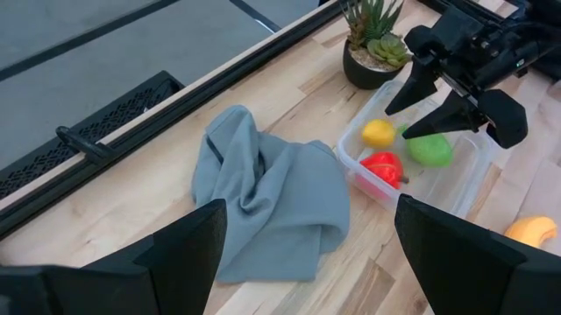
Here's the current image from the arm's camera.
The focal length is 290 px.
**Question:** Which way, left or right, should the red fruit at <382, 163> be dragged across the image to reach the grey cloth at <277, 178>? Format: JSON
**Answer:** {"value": "left"}

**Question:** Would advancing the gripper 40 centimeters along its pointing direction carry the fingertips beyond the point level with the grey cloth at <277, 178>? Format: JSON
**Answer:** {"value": true}

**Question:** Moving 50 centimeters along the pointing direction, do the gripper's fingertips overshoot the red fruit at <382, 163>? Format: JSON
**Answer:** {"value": true}

